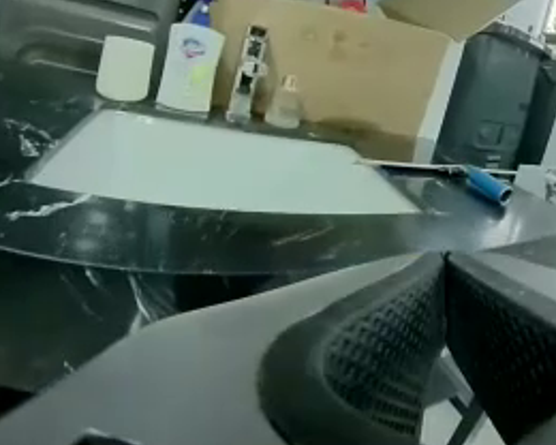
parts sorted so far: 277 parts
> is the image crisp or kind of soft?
kind of soft and blurry
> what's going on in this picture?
a gripper with dark textured fingers is in front of a black marbled surface with a white sheet or panel on it, some bottles and a cardboard box behind, and a blue cylindrical item off to the right.
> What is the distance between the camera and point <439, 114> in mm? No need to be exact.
1021 mm
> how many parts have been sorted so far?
277 parts
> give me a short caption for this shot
gripper facing a black marbled tabletop
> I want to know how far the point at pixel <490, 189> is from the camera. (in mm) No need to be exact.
450 mm
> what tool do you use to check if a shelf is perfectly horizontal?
a spirit level
